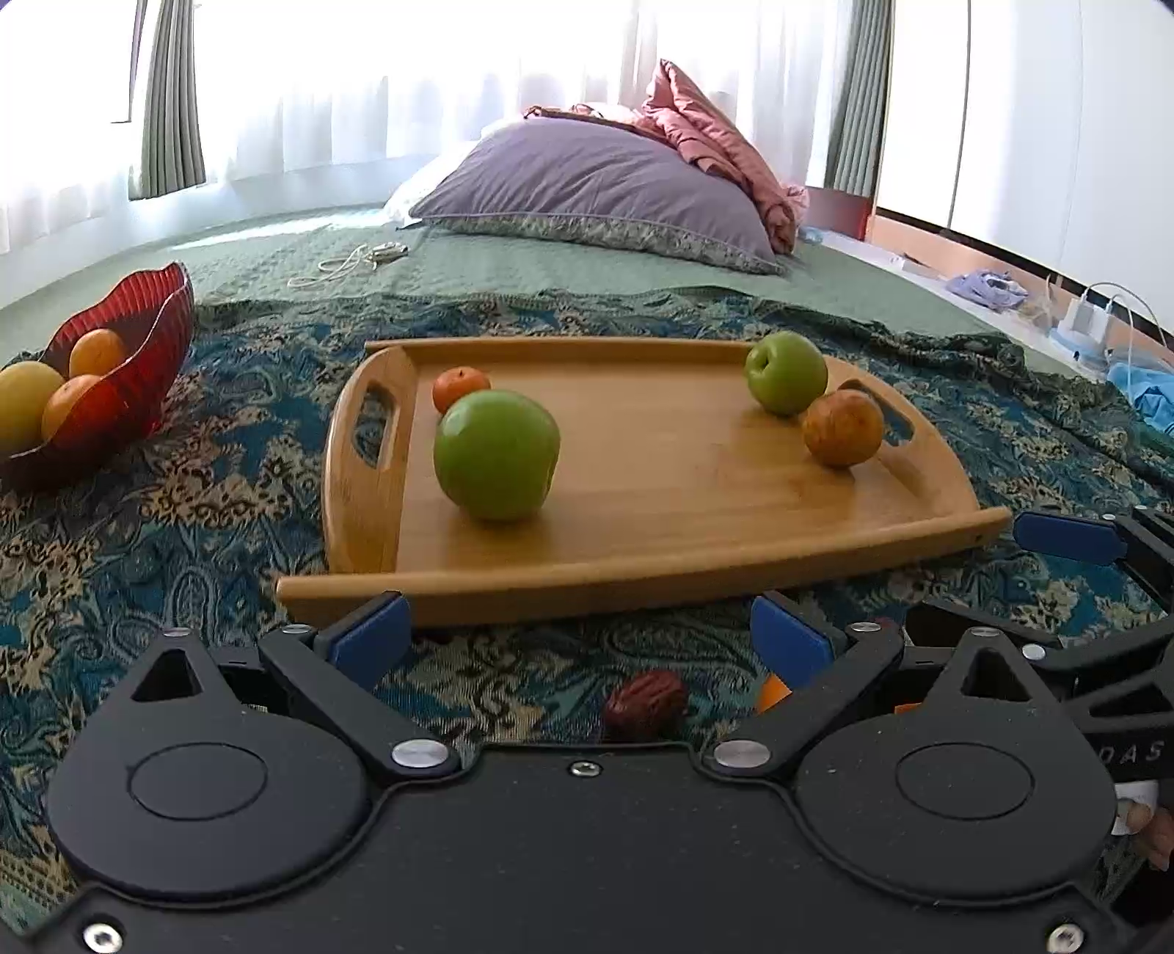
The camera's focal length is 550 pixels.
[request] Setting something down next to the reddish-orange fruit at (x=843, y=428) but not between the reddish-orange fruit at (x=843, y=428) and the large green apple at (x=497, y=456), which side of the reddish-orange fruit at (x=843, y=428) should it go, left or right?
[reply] right
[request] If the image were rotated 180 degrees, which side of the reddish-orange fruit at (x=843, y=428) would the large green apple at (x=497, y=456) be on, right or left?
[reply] right
